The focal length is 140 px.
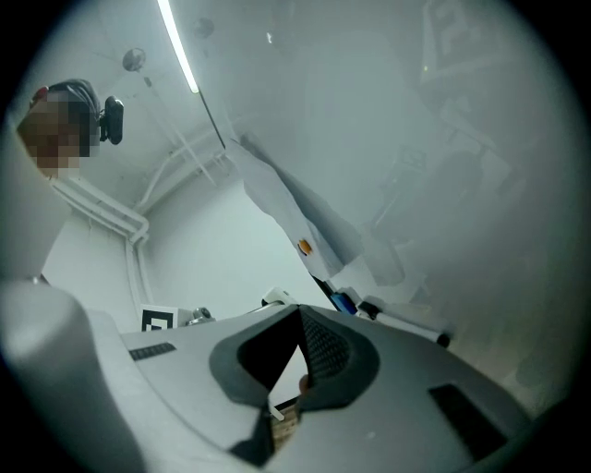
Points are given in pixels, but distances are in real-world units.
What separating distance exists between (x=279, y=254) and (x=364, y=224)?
1.489 m

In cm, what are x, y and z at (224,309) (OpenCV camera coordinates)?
(-76.6, 77.1, 130.7)

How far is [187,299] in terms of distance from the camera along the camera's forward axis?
1.325 m

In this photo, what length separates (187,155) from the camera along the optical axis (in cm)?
166.6

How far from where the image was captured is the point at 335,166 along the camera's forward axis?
0.066 metres

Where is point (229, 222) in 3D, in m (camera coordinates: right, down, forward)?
(-0.859, -0.193, 1.687)

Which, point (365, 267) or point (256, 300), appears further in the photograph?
point (256, 300)

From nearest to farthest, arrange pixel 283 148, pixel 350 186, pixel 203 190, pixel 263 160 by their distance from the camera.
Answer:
pixel 350 186
pixel 283 148
pixel 263 160
pixel 203 190

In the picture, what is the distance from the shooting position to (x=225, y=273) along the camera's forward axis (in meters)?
1.448

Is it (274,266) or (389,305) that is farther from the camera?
(274,266)

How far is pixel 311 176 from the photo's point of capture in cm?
9.4

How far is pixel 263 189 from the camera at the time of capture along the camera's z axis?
0.769ft

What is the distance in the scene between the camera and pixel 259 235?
1.621 m

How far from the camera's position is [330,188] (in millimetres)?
84

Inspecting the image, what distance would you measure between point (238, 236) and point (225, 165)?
1314 mm

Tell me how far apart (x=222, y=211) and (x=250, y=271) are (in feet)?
3.064

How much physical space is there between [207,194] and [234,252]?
1089 millimetres

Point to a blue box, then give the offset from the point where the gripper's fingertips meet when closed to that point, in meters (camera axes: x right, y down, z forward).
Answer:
[343,300], offset (0.082, 0.048, 0.097)
